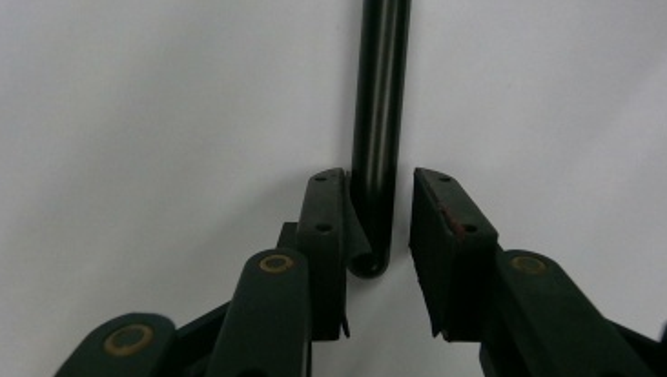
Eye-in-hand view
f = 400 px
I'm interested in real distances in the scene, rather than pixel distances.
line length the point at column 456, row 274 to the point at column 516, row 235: 5.8 centimetres
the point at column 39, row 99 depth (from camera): 9.9 centimetres
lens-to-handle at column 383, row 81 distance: 8.5 centimetres
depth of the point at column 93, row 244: 10.4 centimetres
